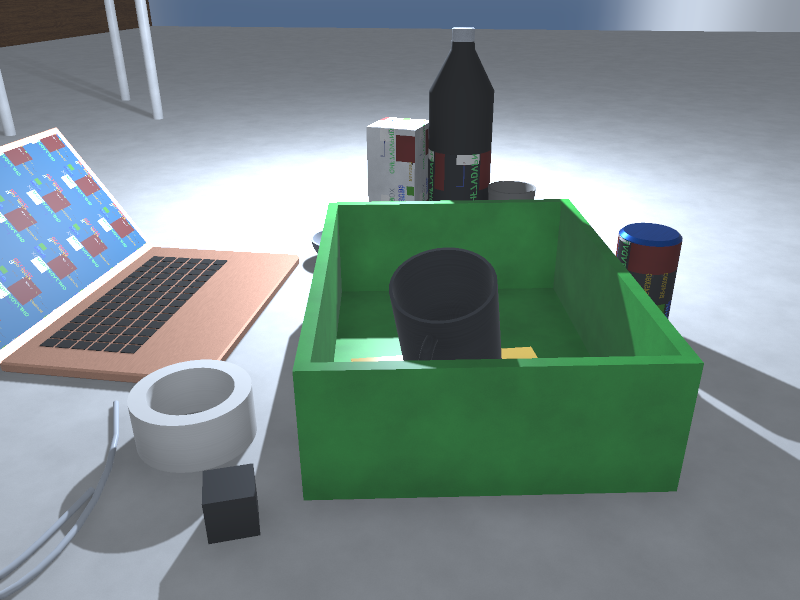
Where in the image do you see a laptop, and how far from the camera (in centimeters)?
[109,278], 91.7 centimeters

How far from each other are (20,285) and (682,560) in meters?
0.73

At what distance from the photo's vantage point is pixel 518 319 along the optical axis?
824 millimetres

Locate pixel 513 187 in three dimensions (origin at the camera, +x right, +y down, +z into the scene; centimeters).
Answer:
(16.1, -15.9, 97.7)

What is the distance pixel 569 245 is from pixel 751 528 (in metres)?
0.39

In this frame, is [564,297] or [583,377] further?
[564,297]

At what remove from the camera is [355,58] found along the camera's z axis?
3269mm

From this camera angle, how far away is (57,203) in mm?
900

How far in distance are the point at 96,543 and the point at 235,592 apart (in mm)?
121

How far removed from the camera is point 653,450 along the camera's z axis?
0.54 meters

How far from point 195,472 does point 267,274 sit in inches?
15.37

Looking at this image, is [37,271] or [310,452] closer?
[310,452]

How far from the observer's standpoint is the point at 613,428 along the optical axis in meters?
0.53

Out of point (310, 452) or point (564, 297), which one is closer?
point (310, 452)

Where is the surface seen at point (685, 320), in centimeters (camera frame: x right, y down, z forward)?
(34.1, 2.4, 82.5)

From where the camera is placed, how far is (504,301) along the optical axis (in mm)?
869

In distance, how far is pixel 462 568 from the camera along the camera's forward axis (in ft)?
1.60

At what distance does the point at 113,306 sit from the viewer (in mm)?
840
